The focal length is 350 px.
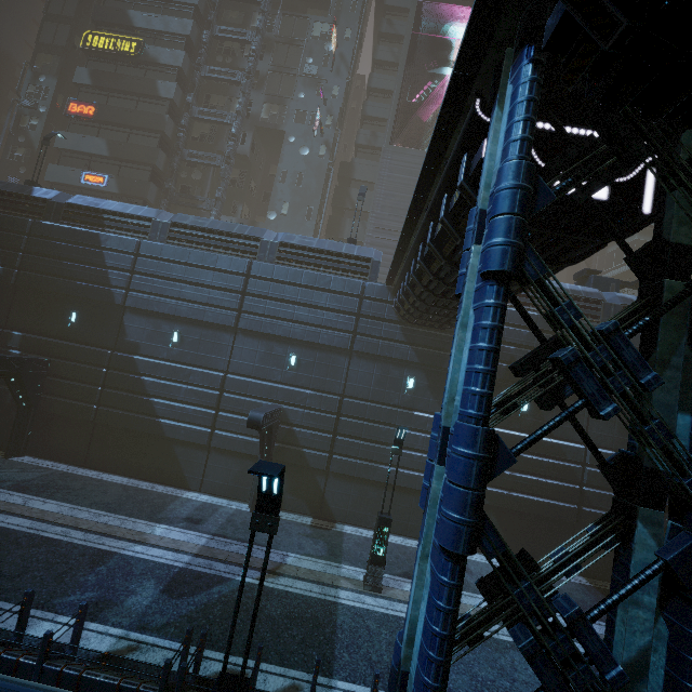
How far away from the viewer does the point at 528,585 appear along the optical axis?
3.55m

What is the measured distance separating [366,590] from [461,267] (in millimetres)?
11586

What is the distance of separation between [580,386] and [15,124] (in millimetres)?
46911

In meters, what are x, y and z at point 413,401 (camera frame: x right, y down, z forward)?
(3.36, 2.77, 17.20)

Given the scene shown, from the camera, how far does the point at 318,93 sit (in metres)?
32.5

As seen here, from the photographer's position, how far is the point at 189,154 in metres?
30.3

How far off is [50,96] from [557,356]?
46.0 metres

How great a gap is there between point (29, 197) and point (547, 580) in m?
27.1

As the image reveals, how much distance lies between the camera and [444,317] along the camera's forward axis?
13.9 m

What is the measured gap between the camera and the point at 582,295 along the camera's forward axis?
58.5 ft

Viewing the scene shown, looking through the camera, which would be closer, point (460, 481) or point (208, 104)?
point (460, 481)

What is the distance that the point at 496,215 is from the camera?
395 centimetres

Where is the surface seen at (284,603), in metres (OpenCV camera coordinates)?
(-1.82, 7.67, 10.30)

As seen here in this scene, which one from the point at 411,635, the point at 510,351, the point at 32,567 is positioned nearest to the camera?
the point at 411,635

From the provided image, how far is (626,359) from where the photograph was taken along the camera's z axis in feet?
12.4

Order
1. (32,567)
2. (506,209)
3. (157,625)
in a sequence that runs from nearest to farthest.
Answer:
1. (506,209)
2. (157,625)
3. (32,567)

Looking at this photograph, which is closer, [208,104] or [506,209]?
[506,209]

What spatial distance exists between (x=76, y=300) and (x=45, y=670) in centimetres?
1684

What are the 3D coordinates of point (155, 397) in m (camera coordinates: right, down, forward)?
(-9.67, 2.60, 17.53)

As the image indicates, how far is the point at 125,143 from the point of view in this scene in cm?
2906

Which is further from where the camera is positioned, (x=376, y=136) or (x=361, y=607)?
(x=376, y=136)

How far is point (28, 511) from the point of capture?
1241 centimetres

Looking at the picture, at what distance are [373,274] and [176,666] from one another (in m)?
15.9
